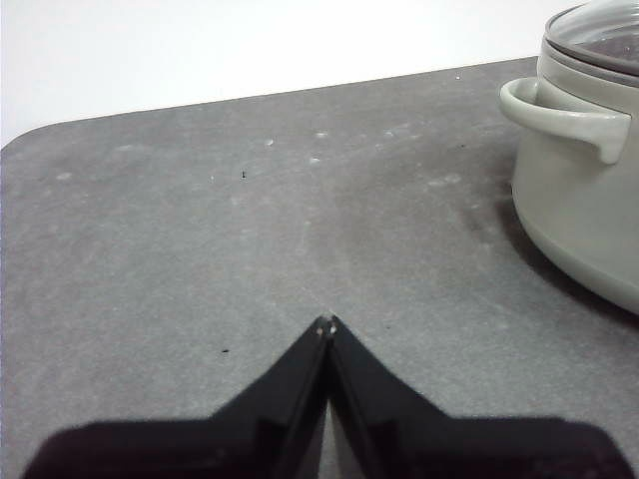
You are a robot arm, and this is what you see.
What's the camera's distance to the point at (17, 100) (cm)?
68 cm.
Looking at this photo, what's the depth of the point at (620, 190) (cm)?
22 cm.
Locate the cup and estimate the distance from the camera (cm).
I can't find the cup in this picture.
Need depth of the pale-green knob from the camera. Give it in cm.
I don't see any pale-green knob in this image.
